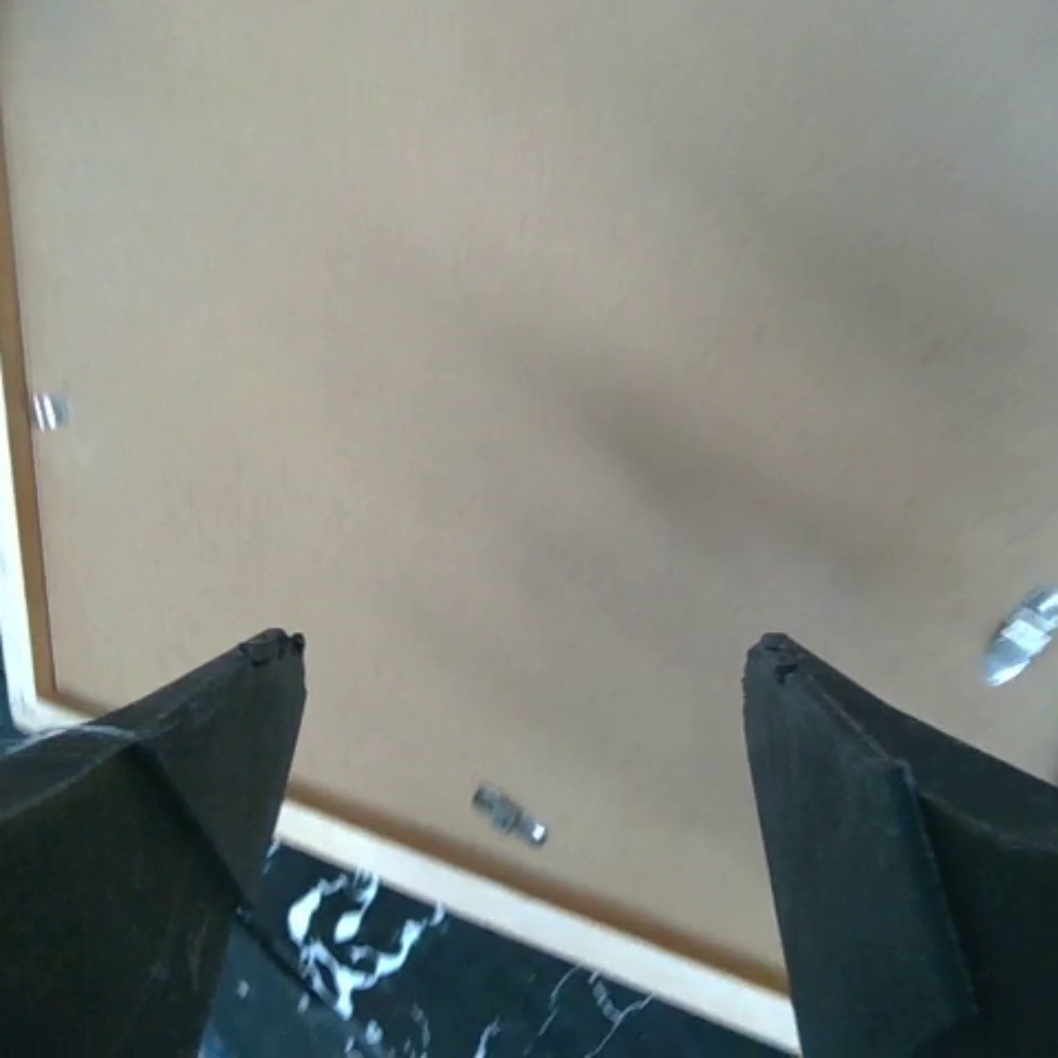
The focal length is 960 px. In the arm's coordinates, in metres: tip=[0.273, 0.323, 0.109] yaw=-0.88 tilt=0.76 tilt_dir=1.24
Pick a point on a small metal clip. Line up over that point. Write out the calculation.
Small metal clip: at (508, 816)
Spot straight below the gripper: (693, 532)
Error right in the picture ≈ -0.053 m
Error up in the picture ≈ -0.089 m
Picture right, in the arm's axes = (cos(yaw), sin(yaw)) = (cos(-0.88), sin(-0.88)) = (0.637, -0.771)
Picture up, in the arm's axes = (-sin(yaw), cos(yaw)) = (0.771, 0.637)
Move = error right · picture right + error up · picture up = -0.053 · (0.637, -0.771) + (-0.089) · (0.771, 0.637) = (-0.102, -0.016) m
New position = tip + move = (0.273, 0.323) + (-0.102, -0.016) = (0.171, 0.307) m
Distance to move = √((-0.102)² + (-0.016)²) = 0.103 m
Lined up already (within 0.02 m)? 0.103 ≥ 0.02, so no
